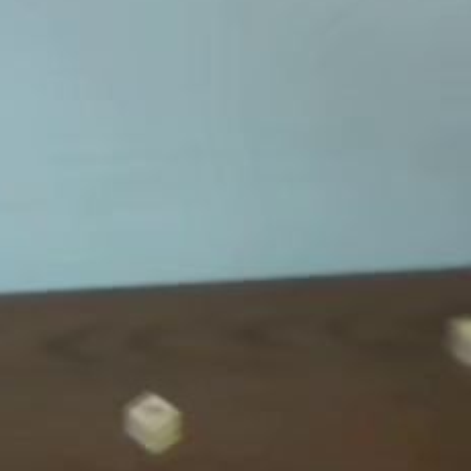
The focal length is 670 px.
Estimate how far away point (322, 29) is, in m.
0.681
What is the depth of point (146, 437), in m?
0.536
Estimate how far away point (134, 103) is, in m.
0.692
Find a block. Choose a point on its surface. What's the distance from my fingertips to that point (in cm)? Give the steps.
Where the fingertips would meet: at (176, 459), depth ≈ 9.5 cm
Block: at (152, 418), depth ≈ 53.4 cm
Forward = object depth - fingertip depth = 53.4 - 9.5 = 43.9 cm
Right of the fingertips ≈ -2.4 cm
Down from the fingertips ≈ 12.3 cm
Total distance = √(forward² + right² + down²) = √(43.9² + (-2.4)² + 12.3²) = 45.7 cm
